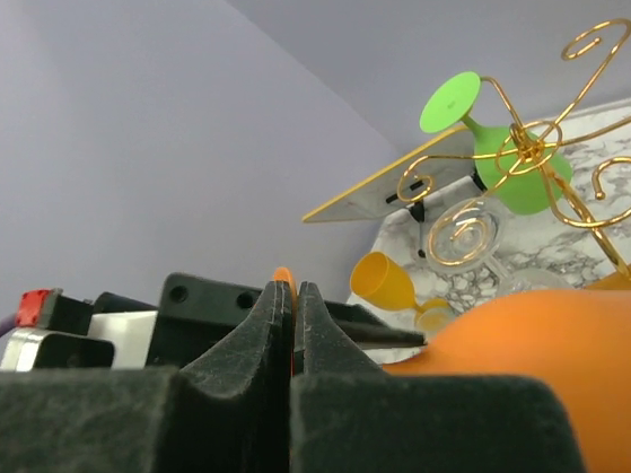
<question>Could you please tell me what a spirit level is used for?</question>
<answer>It is used to check whether a surface is perfectly horizontal or vertical.</answer>
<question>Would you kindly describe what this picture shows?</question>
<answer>A dark gripper is in front of a large, smooth orange object, with a curly gold wire rack and green, yellow and clear stemmed glasses over a white marble-patterned surface behind it.</answer>
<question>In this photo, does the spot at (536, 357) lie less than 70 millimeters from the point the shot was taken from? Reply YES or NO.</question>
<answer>NO</answer>
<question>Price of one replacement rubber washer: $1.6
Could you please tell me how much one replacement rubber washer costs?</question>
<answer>$1.6</answer>
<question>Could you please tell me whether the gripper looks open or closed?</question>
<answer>Closed, or very nearly so</answer>
